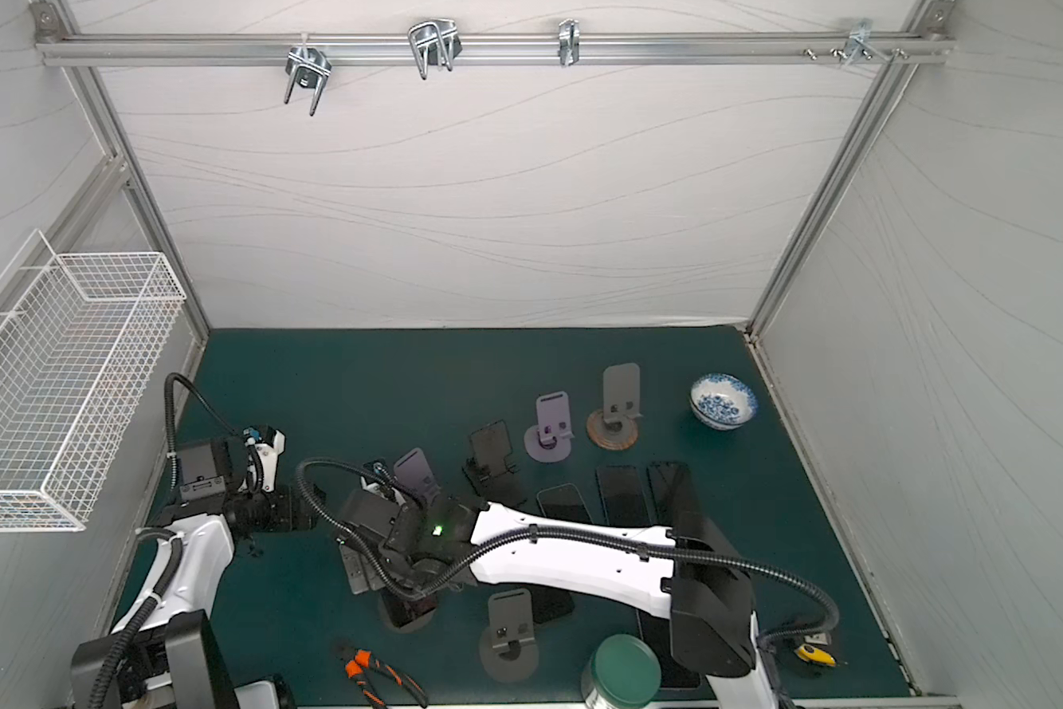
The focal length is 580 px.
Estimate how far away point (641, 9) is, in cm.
81.0
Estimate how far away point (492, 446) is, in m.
0.949
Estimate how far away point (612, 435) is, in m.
1.070
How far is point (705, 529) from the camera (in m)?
0.495
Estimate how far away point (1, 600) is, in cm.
71.4
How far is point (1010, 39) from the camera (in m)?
0.716
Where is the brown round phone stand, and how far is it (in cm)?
(615, 427), 107.3 cm
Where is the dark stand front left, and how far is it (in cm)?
(417, 624), 82.7 cm
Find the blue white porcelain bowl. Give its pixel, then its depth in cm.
(720, 401), 110.9 cm
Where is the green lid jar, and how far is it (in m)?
(623, 673), 0.713 m
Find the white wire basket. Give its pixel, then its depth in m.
(21, 423), 0.696 m
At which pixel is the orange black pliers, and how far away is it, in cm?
(358, 662), 80.9 cm
